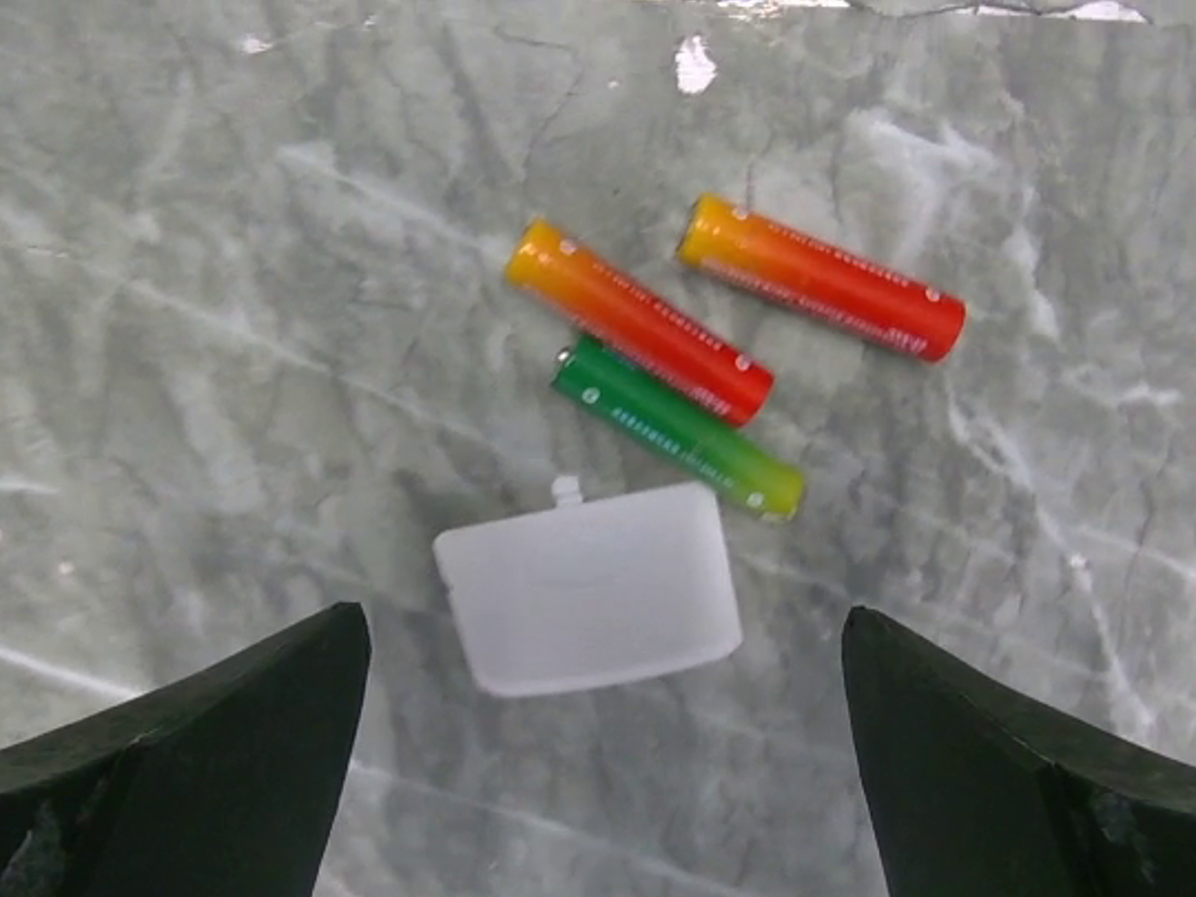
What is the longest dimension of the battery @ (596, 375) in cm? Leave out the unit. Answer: 4.4
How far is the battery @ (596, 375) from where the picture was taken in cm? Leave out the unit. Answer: 13.1
